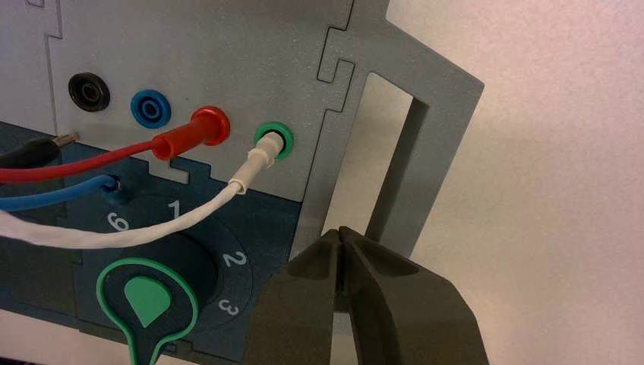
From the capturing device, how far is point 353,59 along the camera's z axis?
0.10 m

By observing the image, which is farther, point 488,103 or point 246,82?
point 488,103

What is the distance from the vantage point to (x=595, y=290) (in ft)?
0.75

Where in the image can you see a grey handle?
(399, 153)

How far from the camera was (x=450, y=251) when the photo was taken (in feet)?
0.75

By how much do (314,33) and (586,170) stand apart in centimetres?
19.6

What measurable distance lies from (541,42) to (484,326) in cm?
20.4

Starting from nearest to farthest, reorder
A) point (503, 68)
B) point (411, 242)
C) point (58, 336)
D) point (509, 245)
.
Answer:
point (411, 242) → point (503, 68) → point (509, 245) → point (58, 336)

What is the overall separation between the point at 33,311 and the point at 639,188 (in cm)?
34.9

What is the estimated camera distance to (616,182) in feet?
0.65

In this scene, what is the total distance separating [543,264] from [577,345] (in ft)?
0.28

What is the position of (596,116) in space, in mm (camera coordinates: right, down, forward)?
(160, -37, 186)

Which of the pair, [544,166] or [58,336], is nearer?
[544,166]

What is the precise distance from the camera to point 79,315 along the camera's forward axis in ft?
0.52

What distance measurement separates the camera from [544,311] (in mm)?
240

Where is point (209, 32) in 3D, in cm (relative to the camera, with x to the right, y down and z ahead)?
(-3.6, -4.8, 10.5)

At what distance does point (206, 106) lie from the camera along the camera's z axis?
0.11 m

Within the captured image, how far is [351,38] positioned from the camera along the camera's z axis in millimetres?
103
